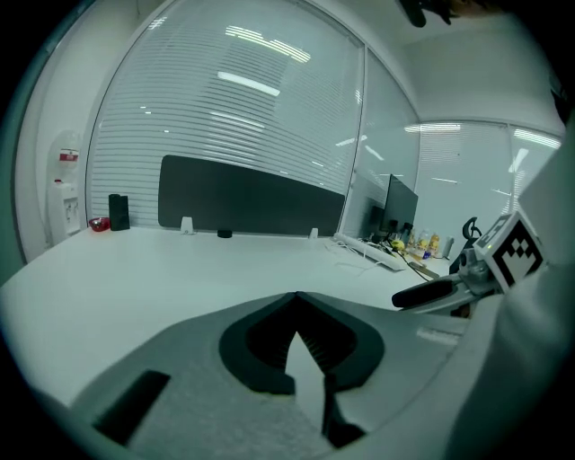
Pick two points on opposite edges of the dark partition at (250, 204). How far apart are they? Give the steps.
Physical size ≈ 23.2 cm
Edges: (247, 233), (254, 170)
Apparent size = √((254 − 247)² + (233 − 170)²) = 63 px
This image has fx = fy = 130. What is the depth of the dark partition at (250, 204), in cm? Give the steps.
Distance from the camera = focal length × physical size ÷ apparent size = 130 × 23.2 ÷ 63 = 47.9 cm
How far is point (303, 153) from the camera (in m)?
0.543
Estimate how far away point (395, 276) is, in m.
0.393
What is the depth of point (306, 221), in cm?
61.5
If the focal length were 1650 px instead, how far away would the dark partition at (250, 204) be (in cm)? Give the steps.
Distance from the camera = focal length × physical size ÷ apparent size = 1650 × 23.2 ÷ 63 = 607.6 cm
